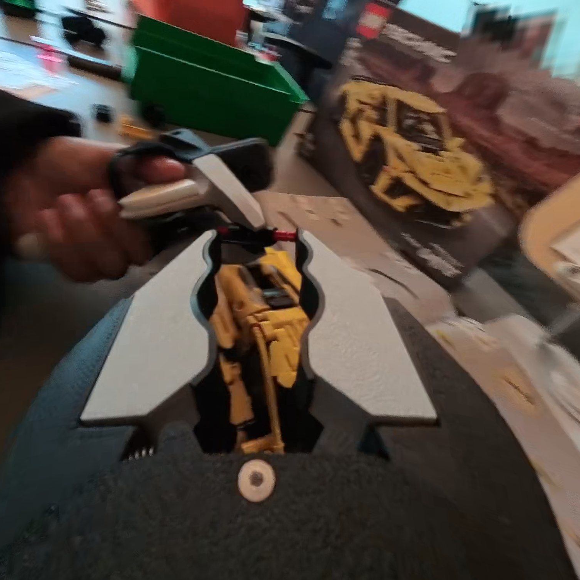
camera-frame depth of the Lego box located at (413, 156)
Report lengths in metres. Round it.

Depth: 0.47 metres.

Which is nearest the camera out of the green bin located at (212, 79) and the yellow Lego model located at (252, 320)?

The yellow Lego model.

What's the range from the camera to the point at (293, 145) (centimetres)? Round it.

Maybe 64 centimetres.

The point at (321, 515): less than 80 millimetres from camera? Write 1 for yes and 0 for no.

1

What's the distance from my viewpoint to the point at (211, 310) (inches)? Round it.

Its depth is about 4 inches.

